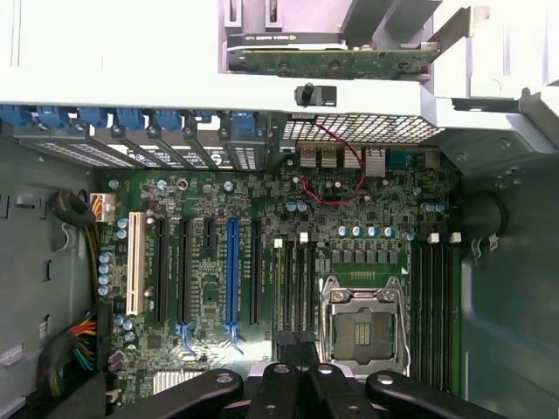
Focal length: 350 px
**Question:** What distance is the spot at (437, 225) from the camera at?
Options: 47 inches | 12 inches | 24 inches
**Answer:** 12 inches

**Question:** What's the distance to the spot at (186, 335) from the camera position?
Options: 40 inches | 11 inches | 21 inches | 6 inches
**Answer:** 11 inches

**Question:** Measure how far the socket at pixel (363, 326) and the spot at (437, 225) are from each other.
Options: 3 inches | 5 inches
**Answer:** 5 inches

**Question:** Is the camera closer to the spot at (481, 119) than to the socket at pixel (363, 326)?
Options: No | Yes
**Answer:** Yes

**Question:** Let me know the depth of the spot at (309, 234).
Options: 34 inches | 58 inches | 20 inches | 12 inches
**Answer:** 12 inches

